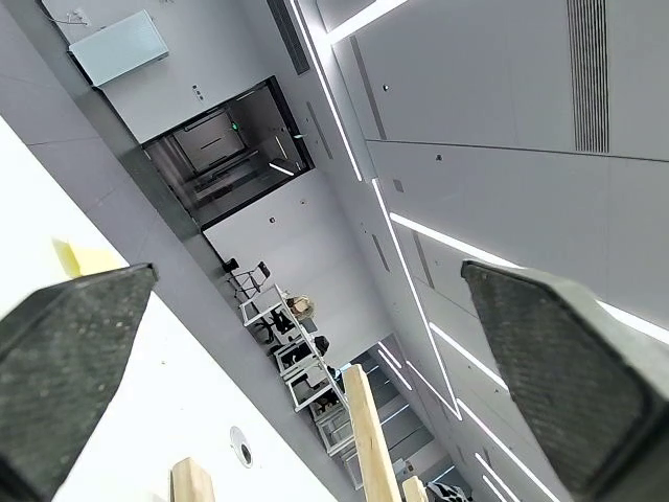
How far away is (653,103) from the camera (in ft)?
3.537

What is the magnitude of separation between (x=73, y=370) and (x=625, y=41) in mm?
1685

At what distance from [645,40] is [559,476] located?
5.245 feet

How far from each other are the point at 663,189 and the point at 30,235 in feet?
5.993

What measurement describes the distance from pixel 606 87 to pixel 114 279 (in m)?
1.717

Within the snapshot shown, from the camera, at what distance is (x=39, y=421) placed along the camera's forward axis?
0.190ft

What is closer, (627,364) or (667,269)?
(627,364)

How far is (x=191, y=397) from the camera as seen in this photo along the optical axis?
15.92 inches

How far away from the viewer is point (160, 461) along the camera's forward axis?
0.951 feet

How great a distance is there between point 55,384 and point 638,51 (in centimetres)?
166.5

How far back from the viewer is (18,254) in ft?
0.851

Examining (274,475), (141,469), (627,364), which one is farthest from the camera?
(274,475)

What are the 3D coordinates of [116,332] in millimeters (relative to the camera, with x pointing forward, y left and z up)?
(78, 51, -18)

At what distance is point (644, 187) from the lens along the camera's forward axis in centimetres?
126.8

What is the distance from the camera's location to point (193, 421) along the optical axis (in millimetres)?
378

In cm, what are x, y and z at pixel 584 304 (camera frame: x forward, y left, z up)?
(6.1, -4.9, -0.9)

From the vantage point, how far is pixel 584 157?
1.435 meters

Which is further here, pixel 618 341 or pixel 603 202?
pixel 603 202

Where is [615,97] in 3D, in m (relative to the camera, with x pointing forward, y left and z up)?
(1.189, -1.095, 0.614)

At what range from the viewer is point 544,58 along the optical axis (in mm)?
1361

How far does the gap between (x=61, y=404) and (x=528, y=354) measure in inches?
3.86

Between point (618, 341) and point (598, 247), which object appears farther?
point (598, 247)

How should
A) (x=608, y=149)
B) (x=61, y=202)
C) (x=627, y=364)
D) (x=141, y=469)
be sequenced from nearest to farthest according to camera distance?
(x=627, y=364) < (x=141, y=469) < (x=61, y=202) < (x=608, y=149)
